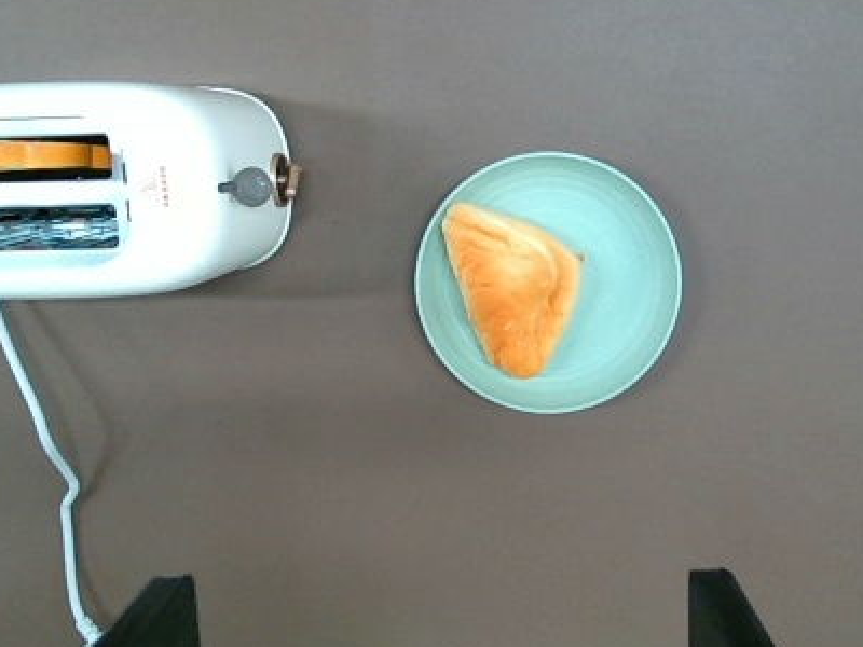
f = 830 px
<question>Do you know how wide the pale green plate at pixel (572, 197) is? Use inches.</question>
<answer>Around 7.8 in</answer>
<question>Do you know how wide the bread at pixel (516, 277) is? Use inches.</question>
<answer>Around 3.8 in</answer>
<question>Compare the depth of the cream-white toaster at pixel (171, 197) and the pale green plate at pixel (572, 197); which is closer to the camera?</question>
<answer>The cream-white toaster</answer>
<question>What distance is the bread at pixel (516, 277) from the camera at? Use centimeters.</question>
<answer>Around 59.9 cm</answer>
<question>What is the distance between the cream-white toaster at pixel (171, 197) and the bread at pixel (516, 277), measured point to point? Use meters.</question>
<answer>Around 0.239 m</answer>
